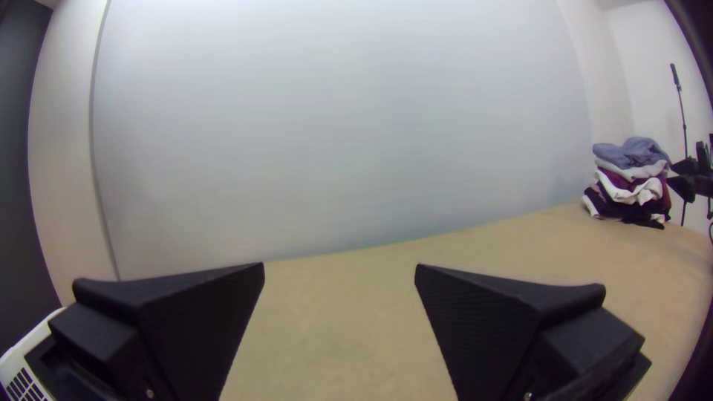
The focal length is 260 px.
Q1. What depth does the camera see point (198,170) at? Round it. Use a full sentence.
A1. From where the picture was taken, point (198,170) is about 21 in away.

Q2. What depth does the camera see point (394,358) at? Round it. Use a full sentence.
A2. From where the picture was taken, point (394,358) is about 9 in away.

Q3. What depth does the camera see point (553,264) at? Round it. Use a full sentence.
A3. From where the picture was taken, point (553,264) is about 12 in away.

Q4. What depth does the camera see point (324,186) at? Round it. Use a full sentence.
A4. From where the picture was taken, point (324,186) is about 23 in away.

Q5. What depth does the camera see point (275,214) at? Round it. Use a full sentence.
A5. From where the picture was taken, point (275,214) is about 22 in away.

